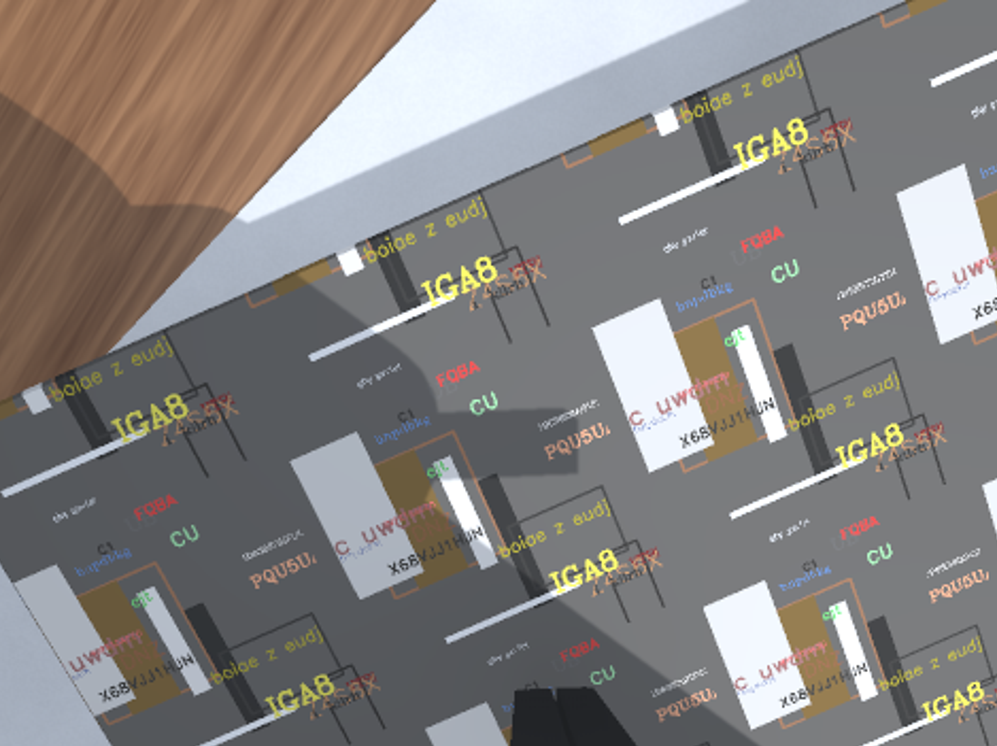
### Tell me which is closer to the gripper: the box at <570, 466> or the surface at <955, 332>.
box

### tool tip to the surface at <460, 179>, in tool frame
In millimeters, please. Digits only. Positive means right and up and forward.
(-17, 100, 28)

